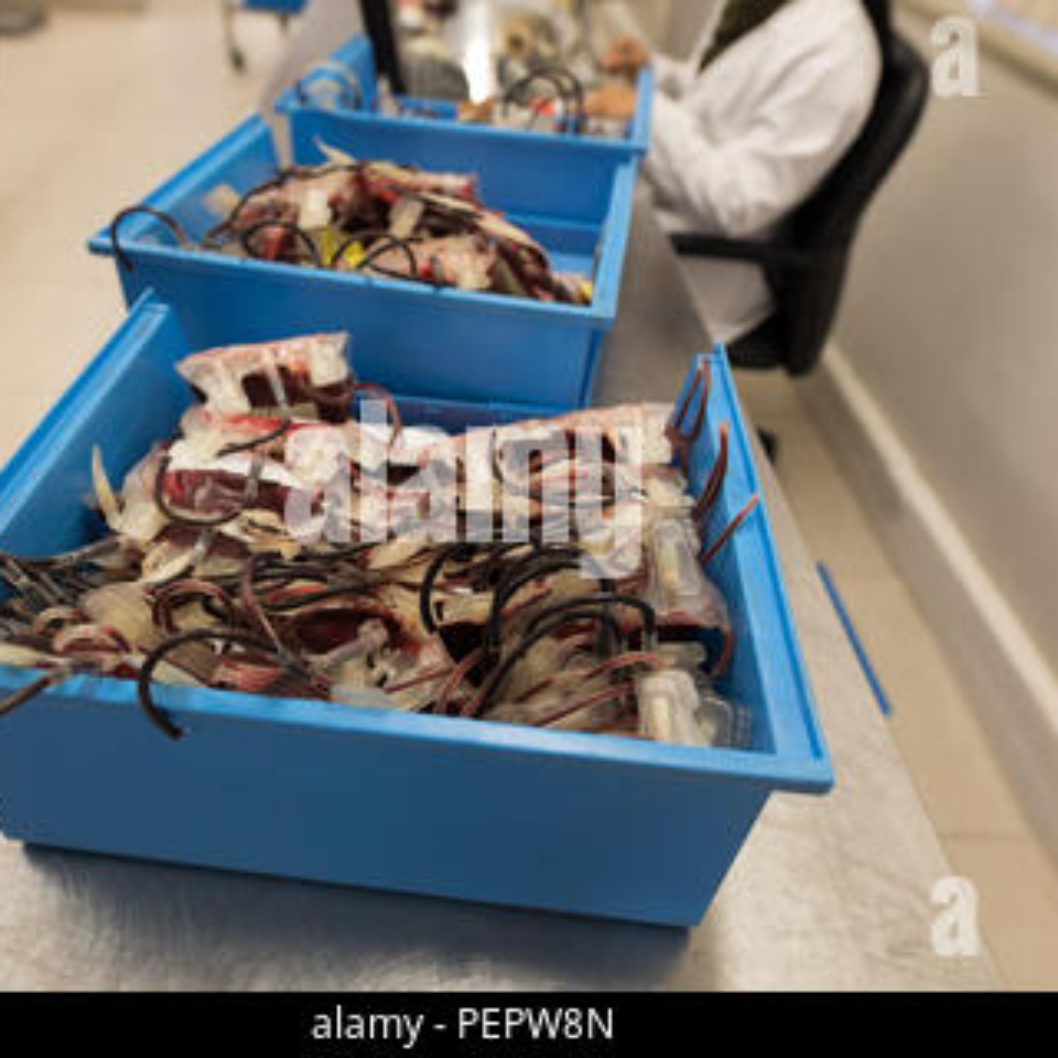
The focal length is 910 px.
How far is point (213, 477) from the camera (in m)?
0.519
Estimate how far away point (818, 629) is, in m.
0.596
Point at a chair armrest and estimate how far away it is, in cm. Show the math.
Location: (742, 249)
Edge pixels: (672, 239), (811, 259)
Size in pixels = √((811 − 672)² + (259 − 239)²) = 140 px
True size ≈ 17.2 cm
Depth = focal length × true size / size in pixels = 910 × 17.2 / 140 = 111.8 cm
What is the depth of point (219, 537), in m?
0.494
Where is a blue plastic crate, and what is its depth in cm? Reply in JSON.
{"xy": [355, 755], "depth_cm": 37.2}
